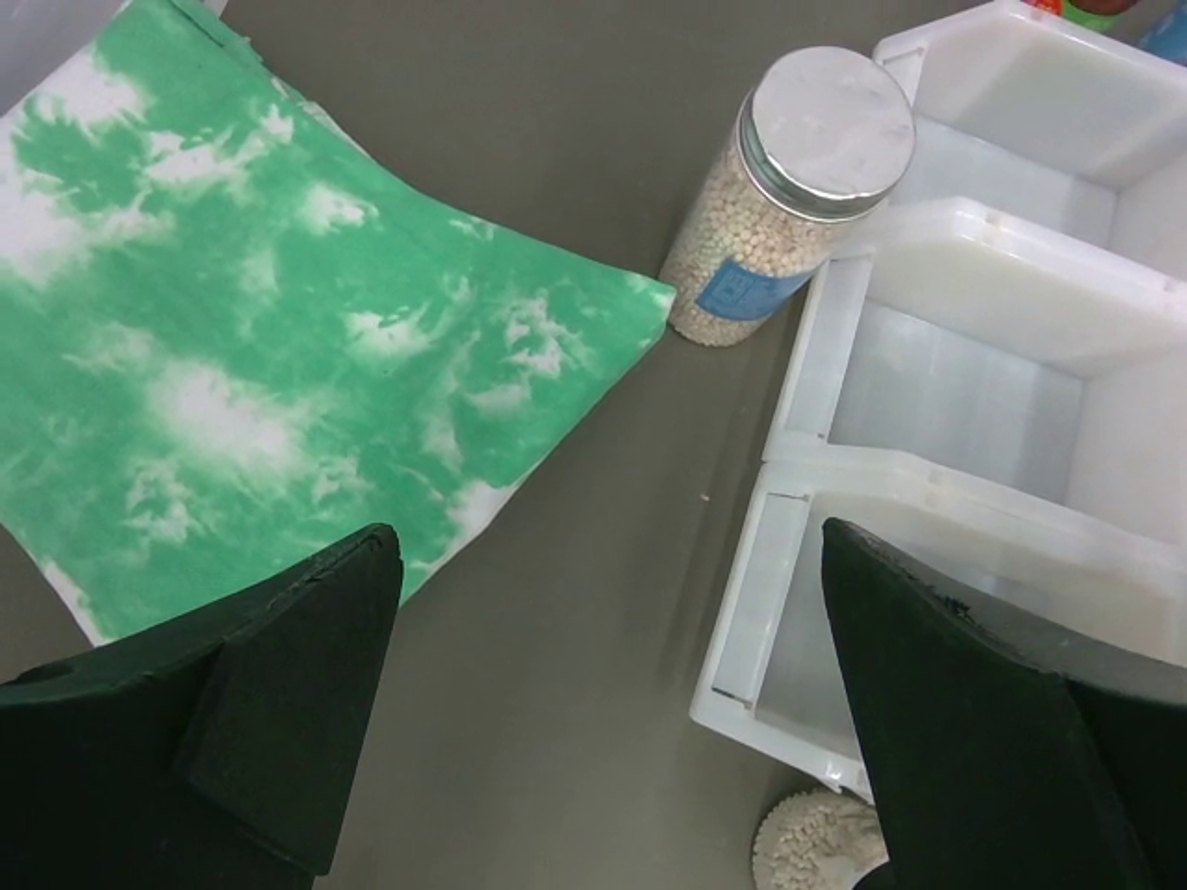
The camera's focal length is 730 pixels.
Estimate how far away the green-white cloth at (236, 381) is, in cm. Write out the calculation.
True size ≈ 23.0 cm
Endpoints: (86, 630), (370, 162)
Apparent size = √((370 − 86)² + (630 − 162)²) = 547 px
Distance = focal length × true size / apparent size = 730 × 23.0 / 547 = 30.7 cm
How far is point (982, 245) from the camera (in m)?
0.32
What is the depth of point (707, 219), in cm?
28.3
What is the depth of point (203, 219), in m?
0.32
